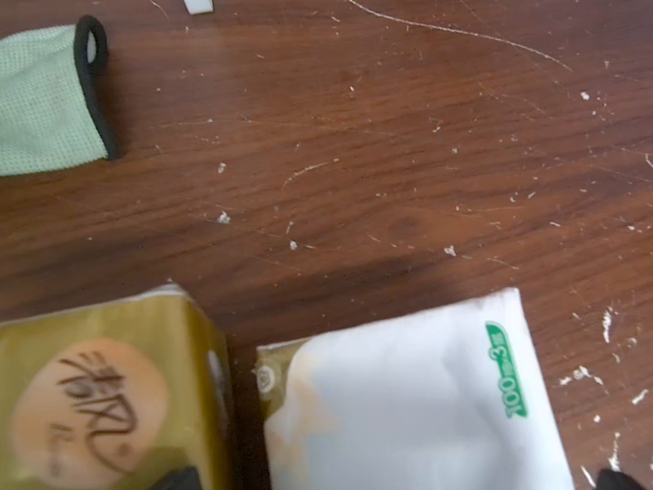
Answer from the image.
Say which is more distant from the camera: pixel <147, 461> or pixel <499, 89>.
Pixel <499, 89>
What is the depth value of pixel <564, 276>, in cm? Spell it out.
Eighteen centimetres
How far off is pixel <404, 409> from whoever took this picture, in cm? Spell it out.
Eleven centimetres
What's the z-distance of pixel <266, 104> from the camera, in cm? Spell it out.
Twenty-one centimetres
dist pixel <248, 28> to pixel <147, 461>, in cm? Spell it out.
Nineteen centimetres
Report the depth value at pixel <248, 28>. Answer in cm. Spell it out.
Twenty-two centimetres
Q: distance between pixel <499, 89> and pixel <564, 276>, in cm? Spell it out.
Ten centimetres
